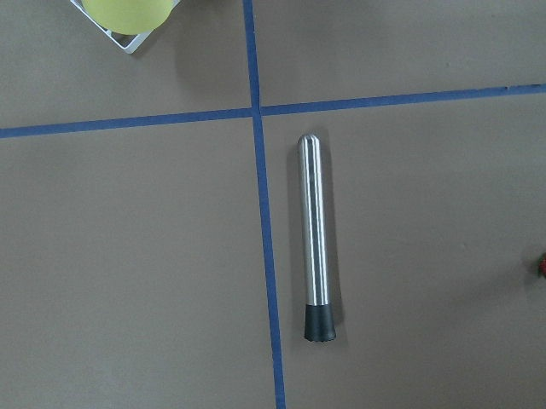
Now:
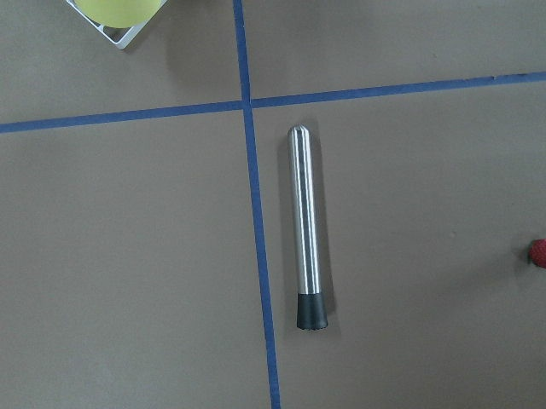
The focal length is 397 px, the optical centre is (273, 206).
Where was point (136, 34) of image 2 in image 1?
[144, 39]
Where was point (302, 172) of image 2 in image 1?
[312, 182]
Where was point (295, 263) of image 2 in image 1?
[303, 273]
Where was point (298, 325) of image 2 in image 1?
[305, 337]
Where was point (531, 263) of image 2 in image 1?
[542, 276]
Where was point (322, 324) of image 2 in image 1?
[330, 335]
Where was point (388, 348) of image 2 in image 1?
[396, 361]
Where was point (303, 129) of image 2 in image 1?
[313, 138]
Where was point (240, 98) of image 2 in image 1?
[249, 105]
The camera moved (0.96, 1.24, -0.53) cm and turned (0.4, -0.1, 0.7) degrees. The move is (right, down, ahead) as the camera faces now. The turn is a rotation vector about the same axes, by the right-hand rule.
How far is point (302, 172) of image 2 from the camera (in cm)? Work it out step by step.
Match in image 1: (312, 182)
Lens distortion: small
Corrected for the turn = (312, 182) rotated by (-0.4, 0.1, -0.7) degrees = (312, 184)
Parallax in y = 184 - 172 = 12 px
Pixels from centre = 184 - 206 = -22 px
Depth = (focal length * move down - pixels from centre * move ahead) / parallax = (397 * 1.24 - (-22) * (-0.53)) / 12 = (492.28 - 11.66) / 12 = 480.62 / 12 = 40.1 cm
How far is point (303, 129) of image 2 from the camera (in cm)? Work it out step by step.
Match in image 1: (313, 138)
Lens distortion: small
Corrected for the turn = (313, 138) rotated by (-0.4, 0.1, -0.7) degrees = (313, 140)
Parallax in y = 140 - 129 = 11 px
Pixels from centre = 140 - 206 = -66 px
Depth = (focal length * move down - pixels from centre * move ahead) / parallax = (397 * 1.24 - (-66) * (-0.53)) / 11 = (492.28 - 34.98) / 11 = 457.3 / 11 = 41.6 cm
